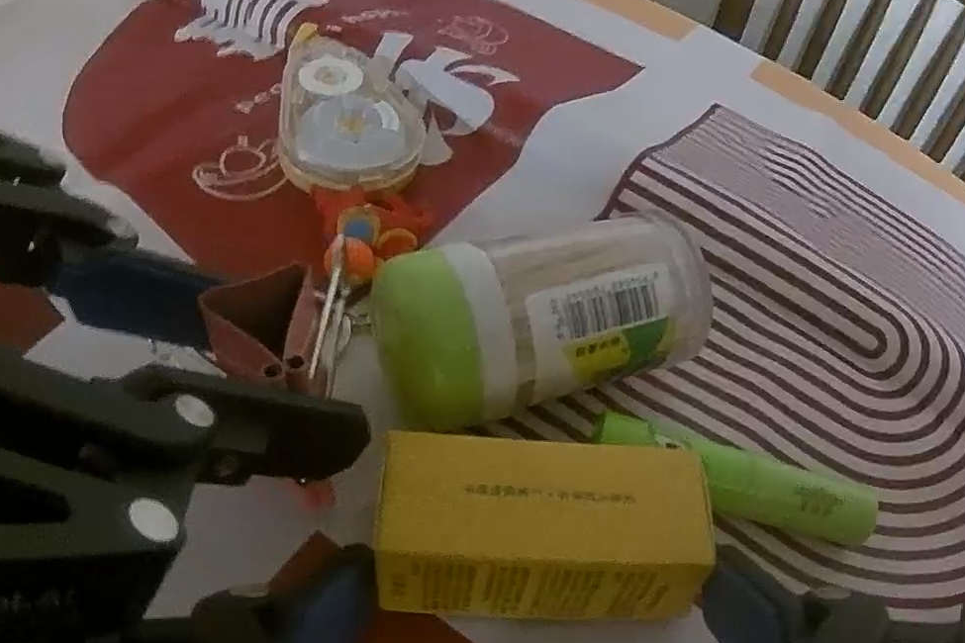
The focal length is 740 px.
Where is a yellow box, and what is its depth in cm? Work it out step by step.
Pixel: (485, 525)
Edges: (377, 519), (713, 541)
Span in pixels = sqrt((713 - 377)^2 + (541 - 519)^2) = 337 px
True span: about 7.0 cm
Depth = focal length * true span / span in pixels = 740 * 7.0 / 337 = 15.4 cm
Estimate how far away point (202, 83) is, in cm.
25.7
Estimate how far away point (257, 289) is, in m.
0.147
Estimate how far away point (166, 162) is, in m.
0.226
